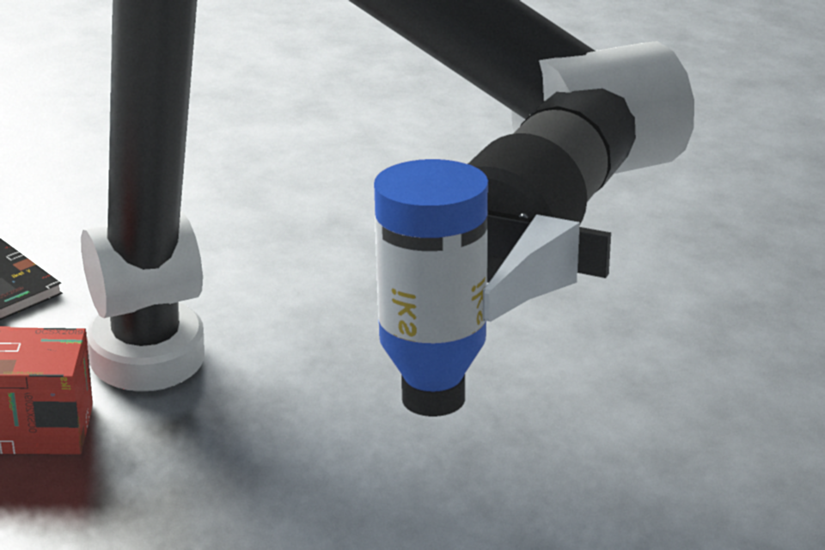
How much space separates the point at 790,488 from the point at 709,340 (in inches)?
7.89

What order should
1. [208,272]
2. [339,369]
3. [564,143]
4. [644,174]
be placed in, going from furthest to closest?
[644,174] > [208,272] > [339,369] > [564,143]

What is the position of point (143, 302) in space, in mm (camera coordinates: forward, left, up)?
(1091, 218, -22)

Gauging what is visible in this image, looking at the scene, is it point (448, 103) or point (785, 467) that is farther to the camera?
point (448, 103)

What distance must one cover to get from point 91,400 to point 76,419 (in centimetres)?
6.4

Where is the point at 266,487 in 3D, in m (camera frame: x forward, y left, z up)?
(1.038, 0.112, -0.164)

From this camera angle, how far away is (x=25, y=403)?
1.027 meters

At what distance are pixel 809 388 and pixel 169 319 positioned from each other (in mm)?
558

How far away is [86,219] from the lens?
1.354 meters

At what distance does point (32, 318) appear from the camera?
120.7cm

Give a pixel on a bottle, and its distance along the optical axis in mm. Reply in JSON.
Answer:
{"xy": [431, 277], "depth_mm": 577}

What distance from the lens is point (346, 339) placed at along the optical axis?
1.206m

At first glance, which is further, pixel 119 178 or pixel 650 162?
pixel 119 178

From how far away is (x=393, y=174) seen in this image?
59.0 cm

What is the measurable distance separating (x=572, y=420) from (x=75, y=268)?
19.51 inches

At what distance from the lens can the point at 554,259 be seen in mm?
631

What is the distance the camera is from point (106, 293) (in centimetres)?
106.7

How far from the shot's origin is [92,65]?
5.438ft
